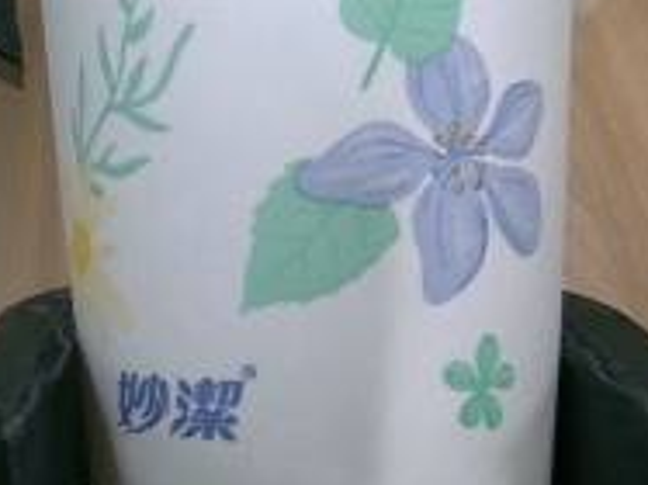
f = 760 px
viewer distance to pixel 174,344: 0.072 meters
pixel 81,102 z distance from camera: 0.074 meters
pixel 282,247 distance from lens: 0.070 meters
